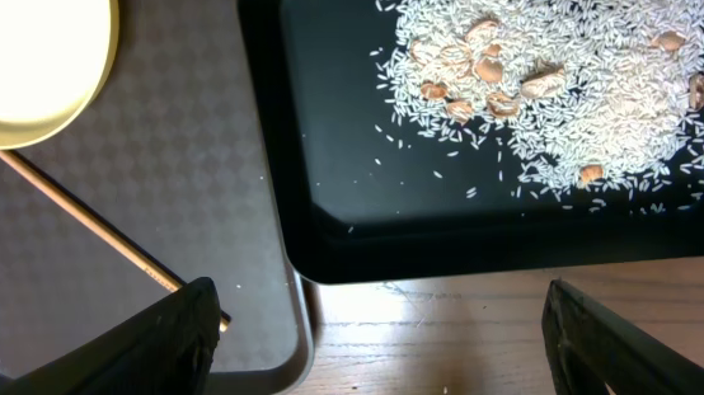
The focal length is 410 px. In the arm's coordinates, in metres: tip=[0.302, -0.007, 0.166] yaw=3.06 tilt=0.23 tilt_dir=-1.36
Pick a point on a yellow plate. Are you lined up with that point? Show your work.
Yellow plate: at (45, 12)
Spot straight below the gripper: (395, 162)
Gap right in the picture ≈ -0.224 m
Gap up in the picture ≈ 0.093 m
Picture right, in the arm's axes = (cos(yaw), sin(yaw)) = (cos(3.06), sin(3.06)) = (-0.997, 0.082)
Picture up, in the arm's axes = (-sin(yaw), cos(yaw)) = (-0.082, -0.997)
Move = gap right × picture right + gap up × picture up = -0.224 × (-0.997, 0.082) + 0.093 × (-0.082, -0.997) = (0.216, -0.111) m
New position = tip + move = (0.302, -0.007) + (0.216, -0.111) = (0.518, -0.118) m
Length of the move = √(0.216² + (-0.111)²) = 0.243 m
Lined up (within 0.02 m)? 0.243 ≥ 0.02, so no
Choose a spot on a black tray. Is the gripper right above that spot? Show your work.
Black tray: at (375, 229)
Spot straight below the gripper: (395, 162)
Gap right in the picture ≈ -0.013 m
Gap up in the picture ≈ -0.047 m
Picture right, in the arm's axes = (cos(yaw), sin(yaw)) = (cos(3.06), sin(3.06)) = (-0.997, 0.082)
Picture up, in the arm's axes = (-sin(yaw), cos(yaw)) = (-0.082, -0.997)
Move = gap right × picture right + gap up × picture up = -0.013 × (-0.997, 0.082) + (-0.047) × (-0.082, -0.997) = (0.017, 0.046) m
New position = tip + move = (0.302, -0.007) + (0.017, 0.046) = (0.319, 0.039) m
Length of the move = √(0.017² + 0.046²) = 0.049 m
Lined up (within 0.02 m)? 0.049 ≥ 0.02, so no
